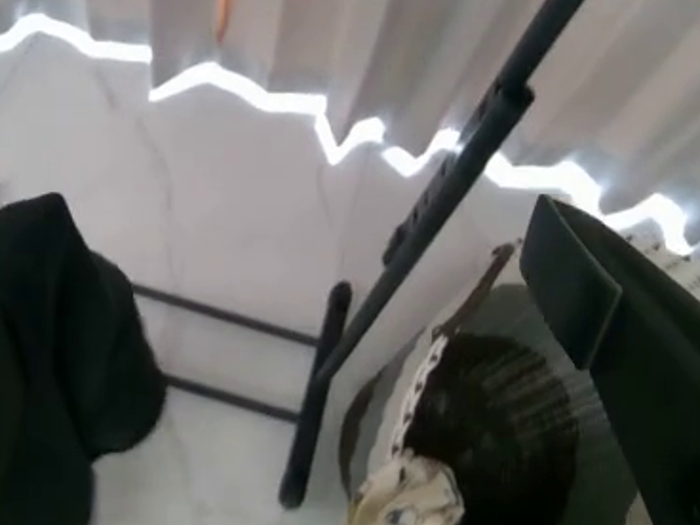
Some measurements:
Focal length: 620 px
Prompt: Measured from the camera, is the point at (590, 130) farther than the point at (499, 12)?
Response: yes

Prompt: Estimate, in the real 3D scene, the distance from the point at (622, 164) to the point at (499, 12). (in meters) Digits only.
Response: 0.460

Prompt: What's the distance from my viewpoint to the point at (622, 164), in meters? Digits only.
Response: 1.331

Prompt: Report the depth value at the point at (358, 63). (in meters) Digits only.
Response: 1.169

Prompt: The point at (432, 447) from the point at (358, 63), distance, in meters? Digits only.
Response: 0.700

